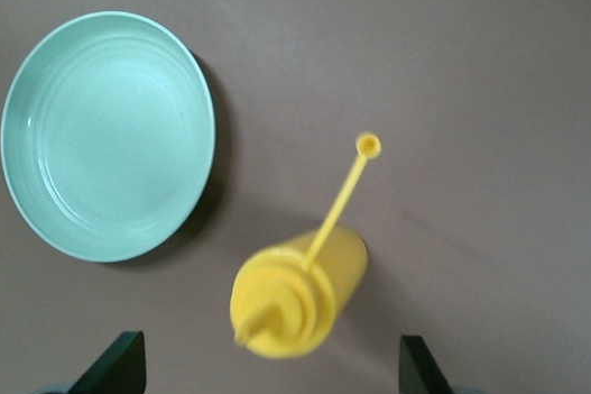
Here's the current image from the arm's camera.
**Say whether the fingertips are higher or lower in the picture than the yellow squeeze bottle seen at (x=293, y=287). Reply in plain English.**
In the picture, the fingertips appear lower than the yellow squeeze bottle seen at (x=293, y=287).

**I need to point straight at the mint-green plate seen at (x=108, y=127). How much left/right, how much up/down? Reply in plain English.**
15.3 centimetres to the left and 8.5 centimetres up in the gripper frame.

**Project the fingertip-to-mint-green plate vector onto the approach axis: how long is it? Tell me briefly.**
About 21.5 centimetres.

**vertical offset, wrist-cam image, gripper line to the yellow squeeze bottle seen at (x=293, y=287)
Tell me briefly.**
Approximately 1.6 centimetres up.

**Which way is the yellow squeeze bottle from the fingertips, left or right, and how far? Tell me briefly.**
Approximately 0.6 centimetres to the right.

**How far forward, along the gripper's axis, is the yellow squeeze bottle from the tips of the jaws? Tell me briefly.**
Something like 1.6 centimetres.

